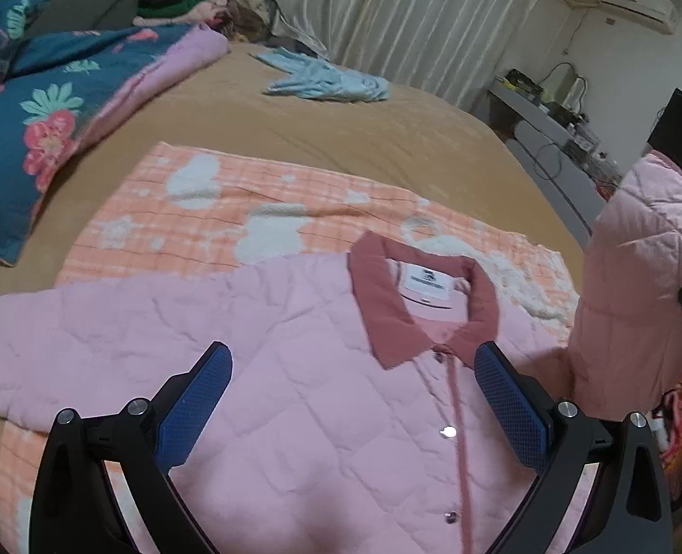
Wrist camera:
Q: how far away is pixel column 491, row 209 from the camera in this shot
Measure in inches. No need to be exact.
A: It's roughly 26 inches from the lens.
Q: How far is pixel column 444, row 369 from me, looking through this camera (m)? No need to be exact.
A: Roughly 0.33 meters.
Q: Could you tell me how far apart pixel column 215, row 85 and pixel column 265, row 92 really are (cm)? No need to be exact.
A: roughly 16 centimeters
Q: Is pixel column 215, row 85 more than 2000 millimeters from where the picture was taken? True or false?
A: false
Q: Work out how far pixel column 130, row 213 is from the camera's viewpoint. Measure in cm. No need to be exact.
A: It's about 35 centimeters away.
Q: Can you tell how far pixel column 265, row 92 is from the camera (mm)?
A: Pixel column 265, row 92 sits about 727 millimeters away.
